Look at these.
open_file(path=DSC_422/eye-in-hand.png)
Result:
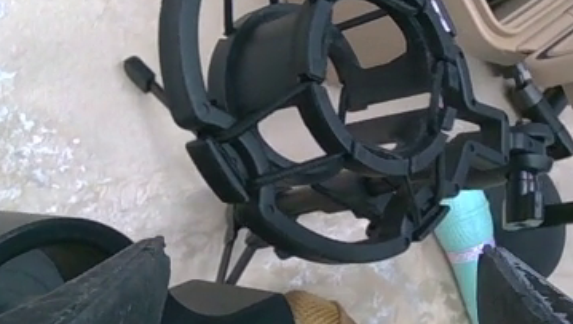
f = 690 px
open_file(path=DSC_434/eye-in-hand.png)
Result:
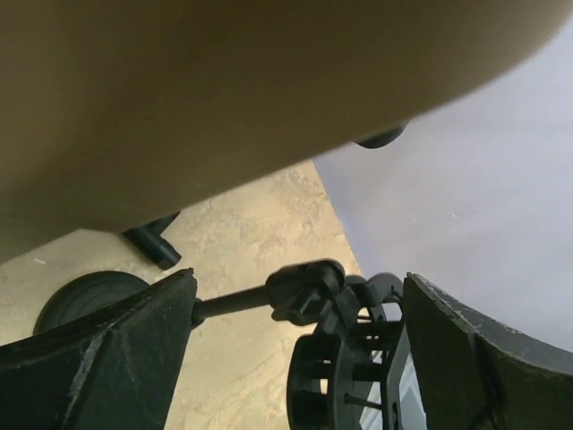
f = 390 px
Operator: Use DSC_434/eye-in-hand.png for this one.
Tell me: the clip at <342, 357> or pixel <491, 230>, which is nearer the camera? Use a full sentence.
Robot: In the depth comparison of the clip at <342, 357> and pixel <491, 230>, the closer one is the clip at <342, 357>.
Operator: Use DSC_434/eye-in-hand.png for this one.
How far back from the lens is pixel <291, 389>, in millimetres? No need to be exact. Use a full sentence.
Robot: Along the camera's viewing axis, pixel <291, 389> is 176mm out.
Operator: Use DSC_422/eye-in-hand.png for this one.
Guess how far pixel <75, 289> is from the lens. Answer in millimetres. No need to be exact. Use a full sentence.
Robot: Measured from the camera, pixel <75, 289> is 114mm away.
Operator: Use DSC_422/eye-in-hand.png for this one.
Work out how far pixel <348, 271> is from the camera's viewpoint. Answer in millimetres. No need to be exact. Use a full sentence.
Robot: The depth at pixel <348, 271> is 476mm.
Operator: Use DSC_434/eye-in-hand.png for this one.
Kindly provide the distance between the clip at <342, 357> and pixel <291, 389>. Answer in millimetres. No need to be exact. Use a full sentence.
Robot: A straight line from the clip at <342, 357> to pixel <291, 389> would be 30mm long.
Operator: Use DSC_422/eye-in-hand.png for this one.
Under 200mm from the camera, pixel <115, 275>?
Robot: yes
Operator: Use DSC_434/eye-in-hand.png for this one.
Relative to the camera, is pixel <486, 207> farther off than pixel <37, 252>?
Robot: yes
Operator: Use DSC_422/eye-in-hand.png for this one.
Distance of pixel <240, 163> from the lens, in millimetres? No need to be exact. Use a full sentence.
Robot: The z-distance from the camera to pixel <240, 163> is 157mm.
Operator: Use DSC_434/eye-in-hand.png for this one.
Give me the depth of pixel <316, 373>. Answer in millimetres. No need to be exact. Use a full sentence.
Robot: From the lens, pixel <316, 373> is about 175mm away.
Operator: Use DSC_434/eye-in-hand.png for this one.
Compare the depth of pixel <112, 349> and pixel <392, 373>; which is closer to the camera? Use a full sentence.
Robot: Depth-wise, of pixel <112, 349> and pixel <392, 373>, the nearer is pixel <112, 349>.
